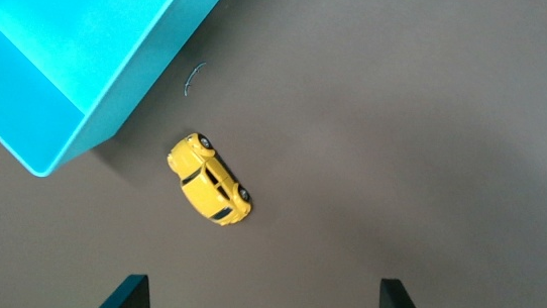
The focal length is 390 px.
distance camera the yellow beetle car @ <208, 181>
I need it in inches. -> 15.5 inches from the camera.
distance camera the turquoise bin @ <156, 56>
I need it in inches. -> 14.0 inches from the camera.
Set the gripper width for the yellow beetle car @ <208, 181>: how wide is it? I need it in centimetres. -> Roughly 5.3 centimetres.
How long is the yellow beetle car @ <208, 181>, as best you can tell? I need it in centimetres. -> close to 10.4 centimetres
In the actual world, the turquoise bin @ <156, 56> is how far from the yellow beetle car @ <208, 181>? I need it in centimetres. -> About 12.8 centimetres, straight-line.
